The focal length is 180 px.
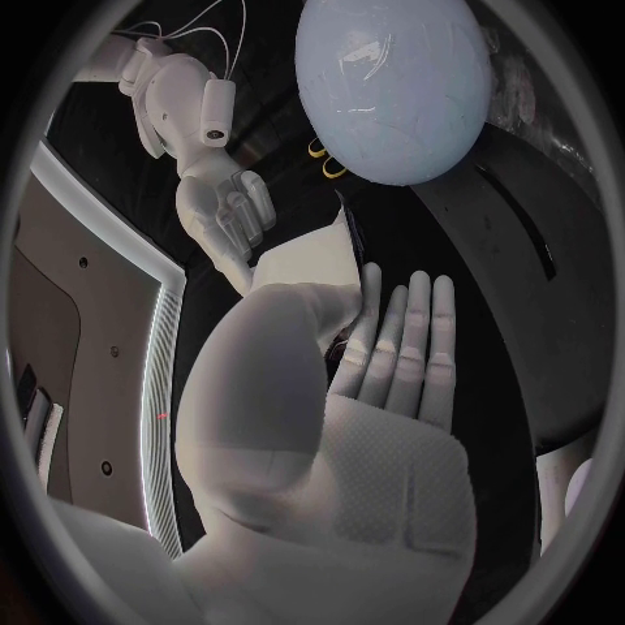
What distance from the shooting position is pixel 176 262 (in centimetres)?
132.5

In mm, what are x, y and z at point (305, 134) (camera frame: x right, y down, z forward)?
(-59, -871, 860)

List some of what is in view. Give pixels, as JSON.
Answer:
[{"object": "balloon", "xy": [391, 85]}, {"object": "mask", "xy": [313, 267]}]

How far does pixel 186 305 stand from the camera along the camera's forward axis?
1244 millimetres

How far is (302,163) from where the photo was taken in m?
0.971

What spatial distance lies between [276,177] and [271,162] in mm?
94

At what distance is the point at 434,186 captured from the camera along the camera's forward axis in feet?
0.773

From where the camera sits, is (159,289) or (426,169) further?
(159,289)

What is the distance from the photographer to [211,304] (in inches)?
41.41

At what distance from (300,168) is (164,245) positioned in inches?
50.32

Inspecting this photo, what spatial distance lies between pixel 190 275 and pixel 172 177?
72.5 cm

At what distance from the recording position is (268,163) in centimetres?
96.8

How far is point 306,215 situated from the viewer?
85.7 centimetres

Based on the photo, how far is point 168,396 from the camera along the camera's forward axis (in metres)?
1.000

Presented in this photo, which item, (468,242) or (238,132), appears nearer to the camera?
(468,242)

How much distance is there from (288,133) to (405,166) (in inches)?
43.32

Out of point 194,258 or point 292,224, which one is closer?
point 292,224

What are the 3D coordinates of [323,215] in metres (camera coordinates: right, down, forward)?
(0.041, -0.383, 0.806)
